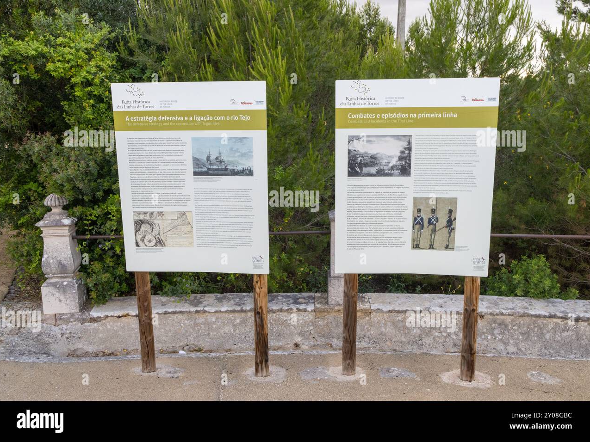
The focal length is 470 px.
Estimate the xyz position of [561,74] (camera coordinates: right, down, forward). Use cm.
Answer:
(309, -170, 547)

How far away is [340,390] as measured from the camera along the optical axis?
4.10 meters

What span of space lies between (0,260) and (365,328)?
228 inches

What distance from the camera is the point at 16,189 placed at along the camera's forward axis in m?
5.83

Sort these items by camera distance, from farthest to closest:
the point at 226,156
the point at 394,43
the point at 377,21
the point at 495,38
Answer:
the point at 377,21 → the point at 394,43 → the point at 495,38 → the point at 226,156

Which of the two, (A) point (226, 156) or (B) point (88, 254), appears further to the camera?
(B) point (88, 254)

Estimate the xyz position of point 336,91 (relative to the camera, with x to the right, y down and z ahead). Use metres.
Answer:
(0.33, -1.03, 3.73)

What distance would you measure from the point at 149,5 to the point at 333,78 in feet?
9.58

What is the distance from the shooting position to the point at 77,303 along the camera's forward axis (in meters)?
5.00

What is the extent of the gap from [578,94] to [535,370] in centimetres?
315

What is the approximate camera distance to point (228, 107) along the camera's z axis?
151 inches

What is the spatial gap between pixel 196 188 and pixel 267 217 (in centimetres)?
64

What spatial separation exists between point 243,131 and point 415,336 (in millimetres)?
2839

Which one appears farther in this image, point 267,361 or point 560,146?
point 560,146

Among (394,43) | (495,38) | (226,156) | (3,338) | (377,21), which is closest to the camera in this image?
(226,156)

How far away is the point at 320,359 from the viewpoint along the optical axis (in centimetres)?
472

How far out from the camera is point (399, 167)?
3.86 metres

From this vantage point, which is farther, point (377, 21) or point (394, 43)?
point (377, 21)

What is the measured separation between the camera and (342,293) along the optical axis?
16.4 ft

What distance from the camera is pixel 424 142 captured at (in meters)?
3.80

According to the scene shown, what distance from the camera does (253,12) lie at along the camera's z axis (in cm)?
613

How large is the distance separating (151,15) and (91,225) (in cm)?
325

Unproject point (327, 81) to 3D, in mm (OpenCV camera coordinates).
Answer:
(472, -2014, 6774)
